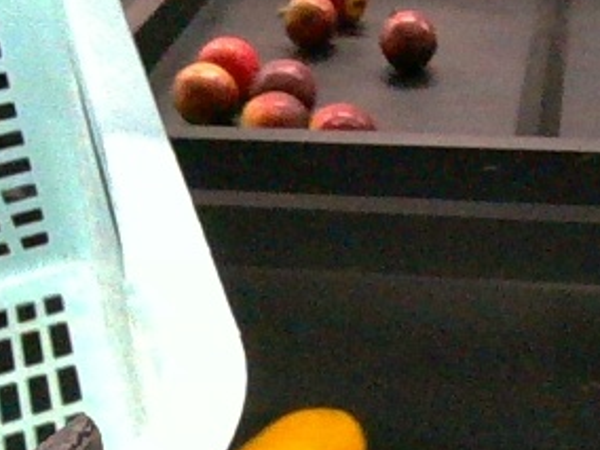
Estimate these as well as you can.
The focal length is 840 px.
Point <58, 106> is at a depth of 0.394m.
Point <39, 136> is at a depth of 0.403m.
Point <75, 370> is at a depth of 0.410m.
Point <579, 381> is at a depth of 0.668m.
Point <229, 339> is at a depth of 0.193m.
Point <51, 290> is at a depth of 0.444m.
